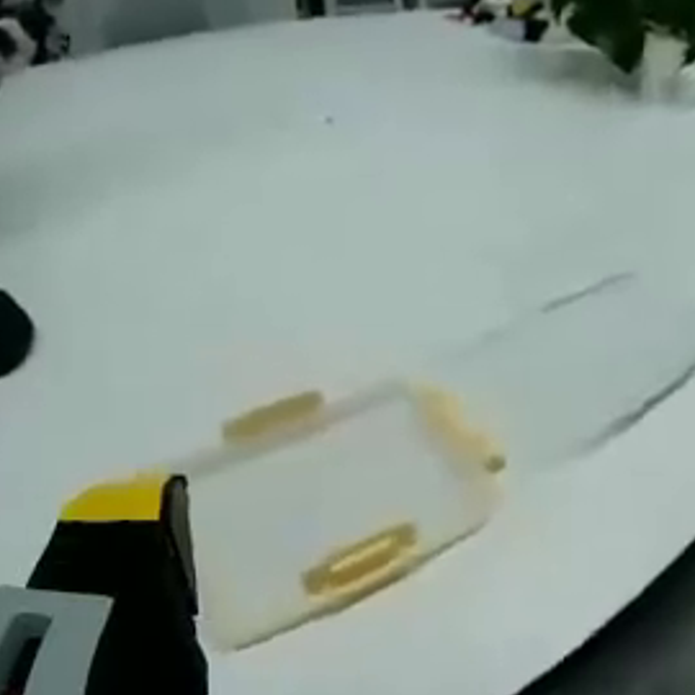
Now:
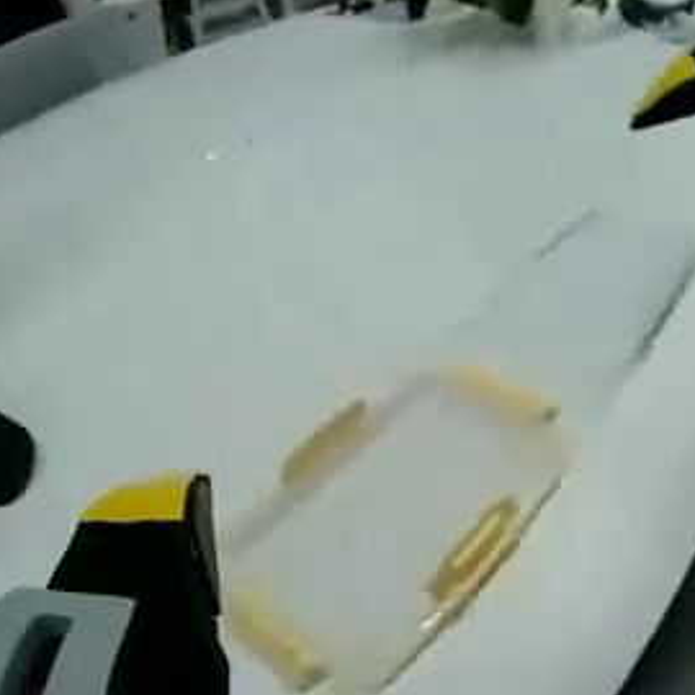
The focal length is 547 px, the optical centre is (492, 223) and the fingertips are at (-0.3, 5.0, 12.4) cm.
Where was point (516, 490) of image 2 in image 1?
[422, 522]
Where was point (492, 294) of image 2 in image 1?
[493, 331]
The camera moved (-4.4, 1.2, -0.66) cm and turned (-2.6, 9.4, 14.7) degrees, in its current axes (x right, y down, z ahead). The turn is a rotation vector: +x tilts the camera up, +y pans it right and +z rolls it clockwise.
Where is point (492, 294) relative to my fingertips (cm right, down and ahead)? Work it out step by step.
In image 1: (493, 331)
Lens distortion: small
Without the rotation = (493, 331) rotated by (2.6, -9.4, -14.7) degrees = (428, 314)
Disparity in x = 428 − 492 = -64 px
Pixels from centre = 428 − 492 = -64 px
Depth = (focal length × move right − pixels from centre × move ahead) / disparity = (547 × (-4.4) − (-64) × (-0.66)) / (-64) = (-2406.8 − 42.24) / (-64) = -2449.04 / (-64) = 38.3 cm
Right of the camera = (x − centre x) × depth / focal length = (492 − 492) × 38.3 / 547 = 0.0 cm
Down from the camera = (y − centre y) × depth / focal length = (294 − 223) × 38.3 / 547 = 5.0 cm
From the fingertips = (right, down, depth) − fingertips = (0.0, 5.0, 38.3) − (-0.3, 5.0, 12.4) = (0.3, 0.0, 25.9) cm
Between the fingers? no
